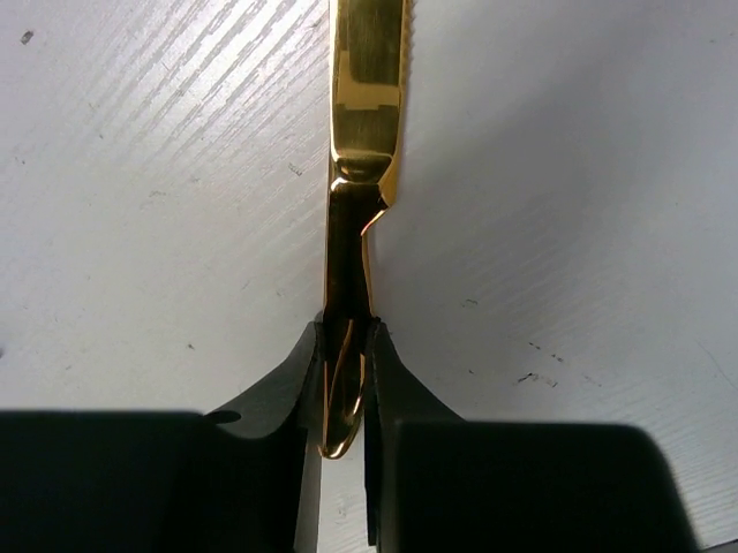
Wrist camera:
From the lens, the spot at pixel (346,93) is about 11 cm away.
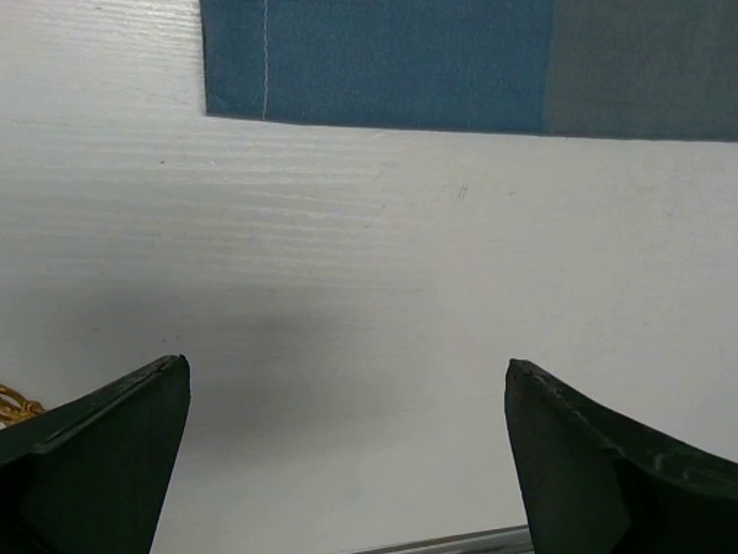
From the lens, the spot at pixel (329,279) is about 26 cm away.
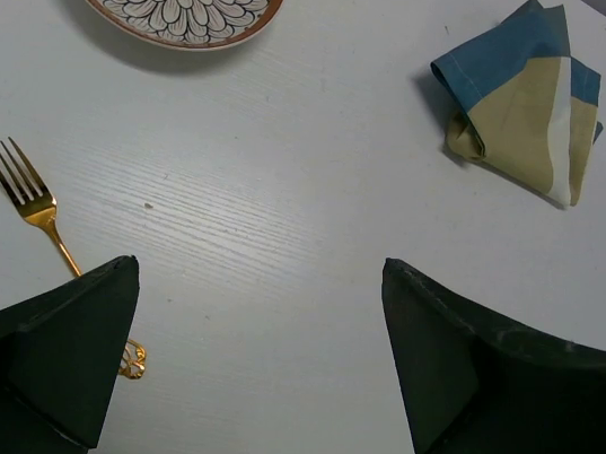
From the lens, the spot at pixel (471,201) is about 50 cm away.
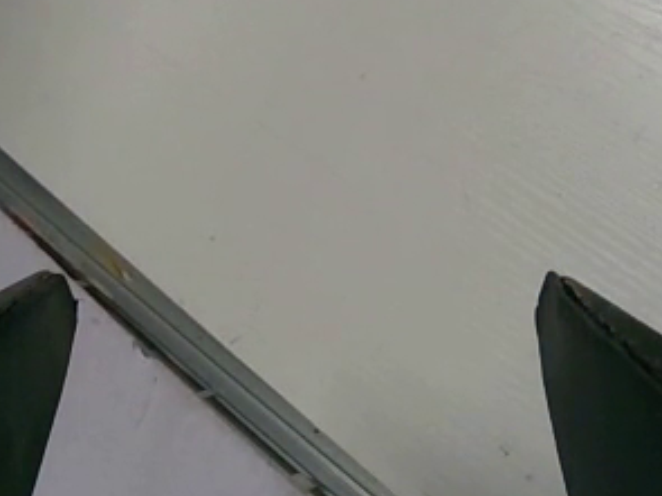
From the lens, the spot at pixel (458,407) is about 34 cm away.
